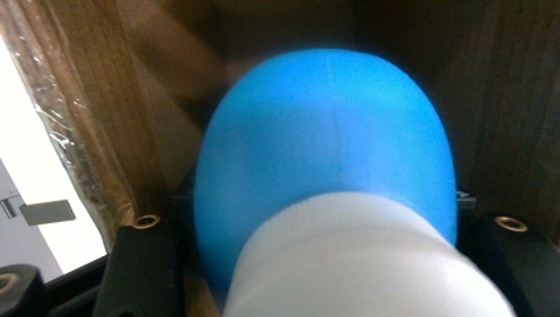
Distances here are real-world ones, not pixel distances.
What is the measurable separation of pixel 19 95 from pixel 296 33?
0.716 feet

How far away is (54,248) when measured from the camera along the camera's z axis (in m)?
0.276

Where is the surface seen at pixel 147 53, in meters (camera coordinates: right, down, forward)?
(-0.036, -0.028, 0.076)

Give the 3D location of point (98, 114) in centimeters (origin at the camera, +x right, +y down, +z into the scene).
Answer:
(-3.4, -0.8, 5.4)

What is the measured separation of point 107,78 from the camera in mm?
57

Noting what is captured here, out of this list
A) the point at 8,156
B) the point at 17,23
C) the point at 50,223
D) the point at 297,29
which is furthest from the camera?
the point at 50,223

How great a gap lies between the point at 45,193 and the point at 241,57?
0.215 meters

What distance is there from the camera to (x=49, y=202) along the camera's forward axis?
10.07 inches

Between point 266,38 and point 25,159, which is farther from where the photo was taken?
point 25,159

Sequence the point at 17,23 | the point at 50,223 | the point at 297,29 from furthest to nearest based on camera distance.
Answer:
1. the point at 50,223
2. the point at 297,29
3. the point at 17,23

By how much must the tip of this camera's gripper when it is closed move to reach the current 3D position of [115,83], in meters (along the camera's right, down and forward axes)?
(-0.044, -0.023, -0.054)

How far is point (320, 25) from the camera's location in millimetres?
189

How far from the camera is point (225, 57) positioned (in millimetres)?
190

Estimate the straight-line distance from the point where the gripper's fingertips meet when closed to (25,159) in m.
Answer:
0.258

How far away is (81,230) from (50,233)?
0.030m

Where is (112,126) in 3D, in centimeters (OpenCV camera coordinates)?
(-3.4, -0.7, 5.9)

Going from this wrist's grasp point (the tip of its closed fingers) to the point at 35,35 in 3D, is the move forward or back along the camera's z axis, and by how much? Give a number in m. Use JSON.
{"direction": "back", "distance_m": 0.071}

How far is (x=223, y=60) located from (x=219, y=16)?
27 millimetres

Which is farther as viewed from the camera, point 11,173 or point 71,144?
point 11,173

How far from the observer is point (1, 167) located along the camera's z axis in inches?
10.30

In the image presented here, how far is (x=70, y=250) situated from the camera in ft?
0.908

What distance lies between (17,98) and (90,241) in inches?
5.41

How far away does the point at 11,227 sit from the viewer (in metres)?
0.288

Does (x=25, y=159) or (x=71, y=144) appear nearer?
(x=71, y=144)

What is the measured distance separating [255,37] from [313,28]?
0.039 m

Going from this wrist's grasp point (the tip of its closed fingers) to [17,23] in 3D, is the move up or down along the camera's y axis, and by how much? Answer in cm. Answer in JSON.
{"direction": "up", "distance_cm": 2.7}

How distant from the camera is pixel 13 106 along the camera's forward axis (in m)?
0.224
